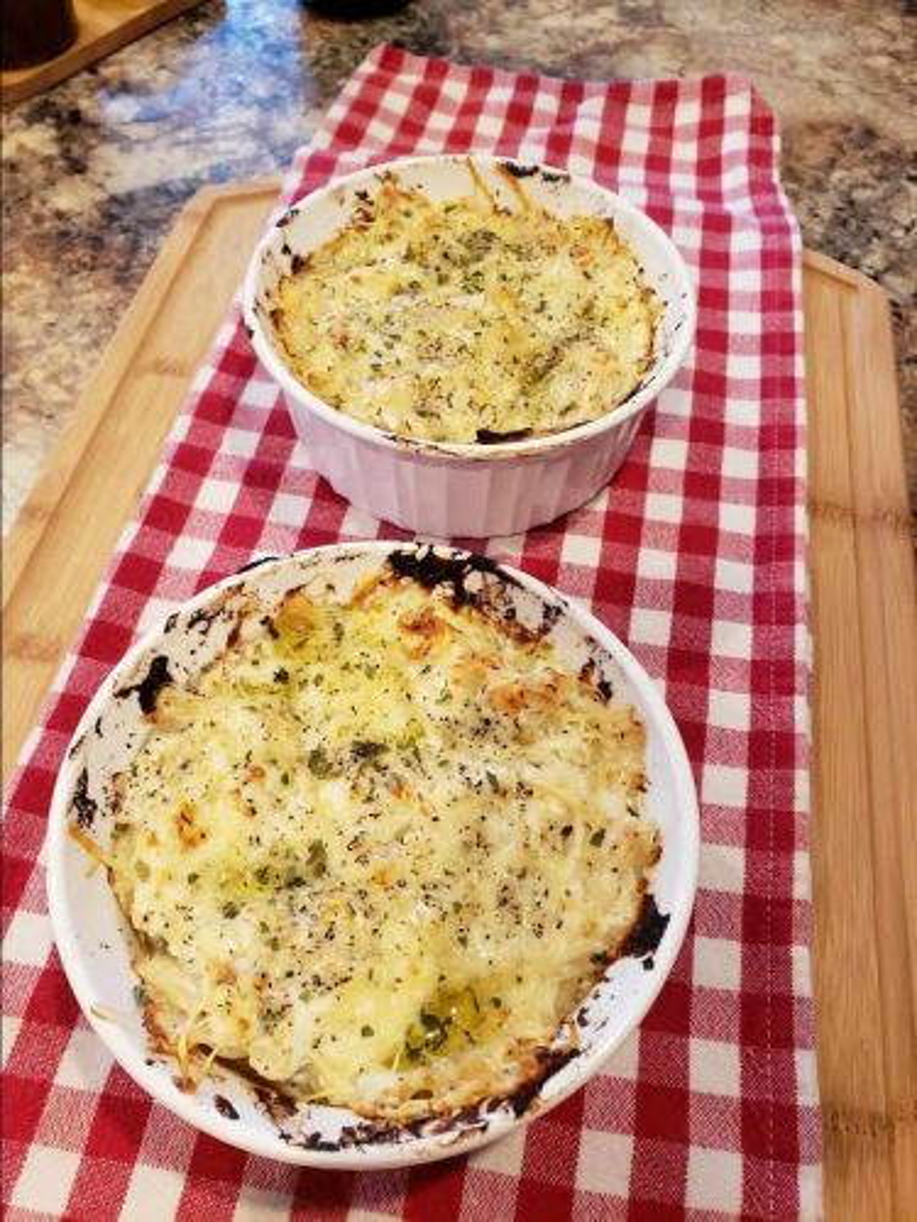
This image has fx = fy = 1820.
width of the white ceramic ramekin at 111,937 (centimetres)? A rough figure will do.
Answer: 16 cm.
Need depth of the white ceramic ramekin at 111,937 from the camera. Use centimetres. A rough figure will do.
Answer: 45 cm.
